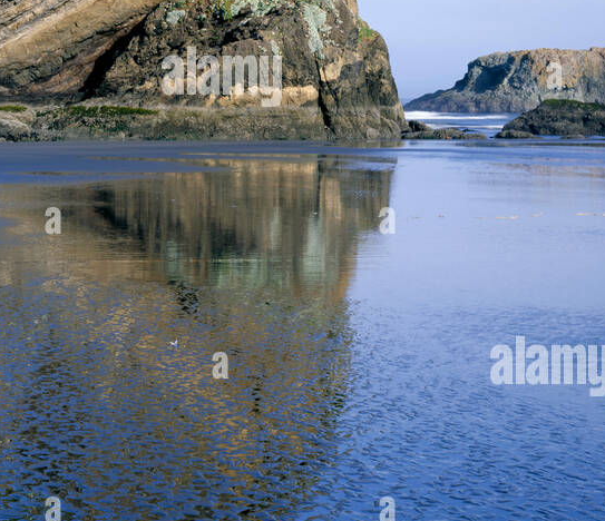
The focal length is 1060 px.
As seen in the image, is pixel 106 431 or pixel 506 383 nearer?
pixel 106 431

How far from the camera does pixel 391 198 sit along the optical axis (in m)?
24.4

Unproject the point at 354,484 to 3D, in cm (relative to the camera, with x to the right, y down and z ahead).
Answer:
(28, 122, 607)

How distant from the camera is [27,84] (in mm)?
62203

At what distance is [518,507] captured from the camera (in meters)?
5.81

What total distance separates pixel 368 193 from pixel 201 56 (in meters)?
33.3

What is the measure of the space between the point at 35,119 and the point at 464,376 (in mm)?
52036

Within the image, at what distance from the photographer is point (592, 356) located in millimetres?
9499

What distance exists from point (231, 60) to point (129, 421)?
50.0 m

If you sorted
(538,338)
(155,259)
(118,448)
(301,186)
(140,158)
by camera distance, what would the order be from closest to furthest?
(118,448), (538,338), (155,259), (301,186), (140,158)

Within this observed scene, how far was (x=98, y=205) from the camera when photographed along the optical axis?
21.5 meters

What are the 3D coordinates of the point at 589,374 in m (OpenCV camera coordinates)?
(2.29, 0.89, 8.87)

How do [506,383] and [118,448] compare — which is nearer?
[118,448]

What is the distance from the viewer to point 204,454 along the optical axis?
650cm

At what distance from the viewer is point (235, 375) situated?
8.38 m

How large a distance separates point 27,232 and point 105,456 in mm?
11178

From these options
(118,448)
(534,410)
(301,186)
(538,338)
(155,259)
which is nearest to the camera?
(118,448)

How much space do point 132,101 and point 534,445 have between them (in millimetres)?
52128

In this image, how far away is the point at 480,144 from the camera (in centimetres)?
5942

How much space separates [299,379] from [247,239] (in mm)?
8231

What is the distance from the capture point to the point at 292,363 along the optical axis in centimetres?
885

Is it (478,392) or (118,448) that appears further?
(478,392)

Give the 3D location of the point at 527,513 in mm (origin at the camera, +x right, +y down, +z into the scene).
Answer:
(1137, 1274, 5704)
